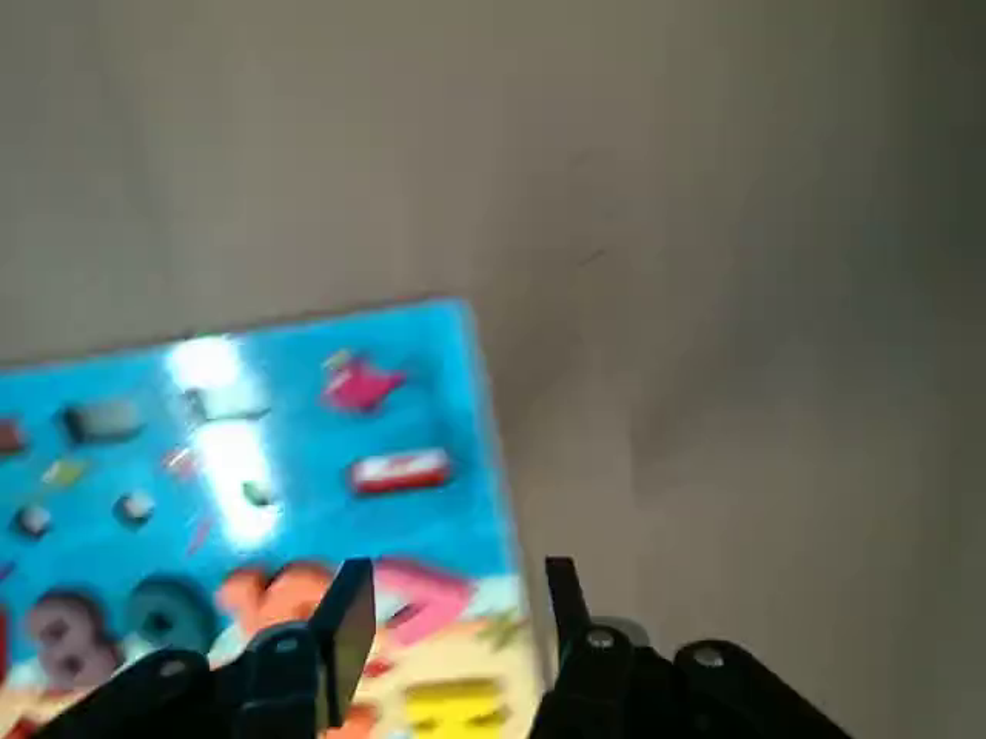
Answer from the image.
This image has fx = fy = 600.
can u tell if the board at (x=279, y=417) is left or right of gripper left
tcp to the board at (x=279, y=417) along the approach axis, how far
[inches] 1.4 inches
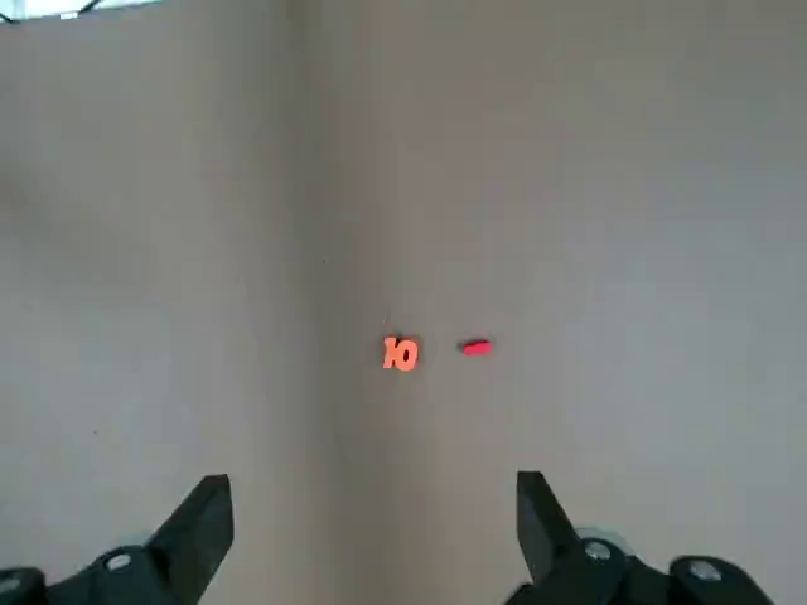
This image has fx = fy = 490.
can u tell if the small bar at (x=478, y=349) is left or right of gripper right
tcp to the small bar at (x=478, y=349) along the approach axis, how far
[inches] 16.5 inches
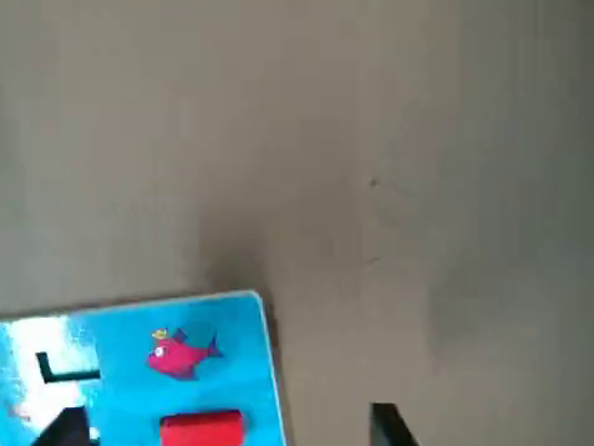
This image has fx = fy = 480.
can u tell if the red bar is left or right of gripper left
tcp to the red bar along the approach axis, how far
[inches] 1.1 inches
